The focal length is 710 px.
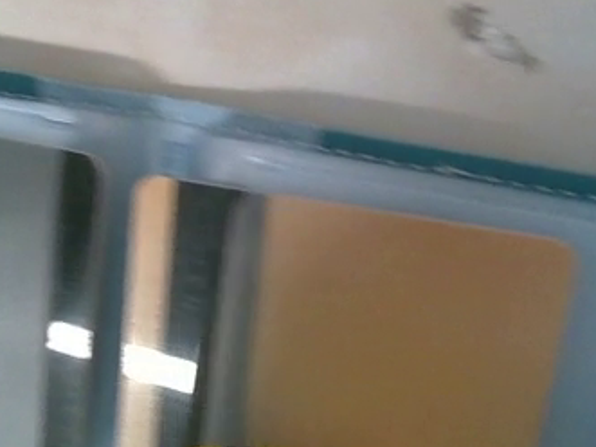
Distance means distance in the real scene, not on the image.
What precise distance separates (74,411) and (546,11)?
8.5 cm

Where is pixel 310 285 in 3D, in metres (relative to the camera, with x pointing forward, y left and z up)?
(0.097, -0.002, -0.008)

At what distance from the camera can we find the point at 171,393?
10.1cm

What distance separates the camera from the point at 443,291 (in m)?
0.10

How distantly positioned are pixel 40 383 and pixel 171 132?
0.04m

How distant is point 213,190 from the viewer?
0.306ft

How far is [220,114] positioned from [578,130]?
0.05 meters

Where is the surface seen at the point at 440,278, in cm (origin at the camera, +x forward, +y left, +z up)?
(9.5, -1.8, -0.7)

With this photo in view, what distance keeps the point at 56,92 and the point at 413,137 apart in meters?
0.05

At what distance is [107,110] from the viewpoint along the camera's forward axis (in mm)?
99

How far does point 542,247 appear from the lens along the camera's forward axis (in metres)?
0.09

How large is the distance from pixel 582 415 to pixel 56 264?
0.07 metres

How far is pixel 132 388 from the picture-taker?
0.10 meters

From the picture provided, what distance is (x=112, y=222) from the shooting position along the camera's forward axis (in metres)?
0.10

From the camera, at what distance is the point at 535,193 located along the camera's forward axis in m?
0.09

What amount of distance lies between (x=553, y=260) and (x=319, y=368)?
3.4 cm

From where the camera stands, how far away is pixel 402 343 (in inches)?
3.83

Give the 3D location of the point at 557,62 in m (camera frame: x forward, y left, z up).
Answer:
(0.090, -0.032, 0.020)
